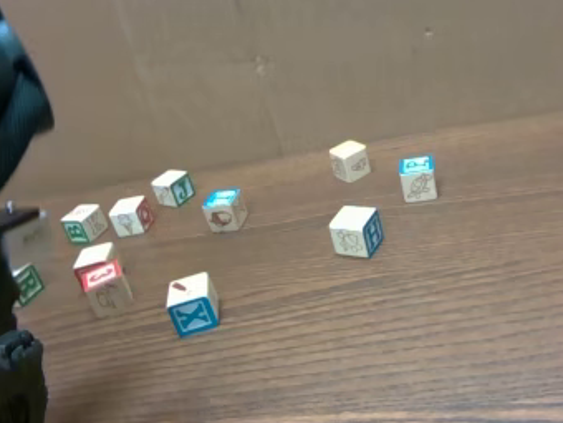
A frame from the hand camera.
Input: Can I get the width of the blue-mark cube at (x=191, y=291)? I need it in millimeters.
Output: 36 mm.
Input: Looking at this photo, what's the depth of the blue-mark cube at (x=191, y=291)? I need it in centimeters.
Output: 39.7 cm.
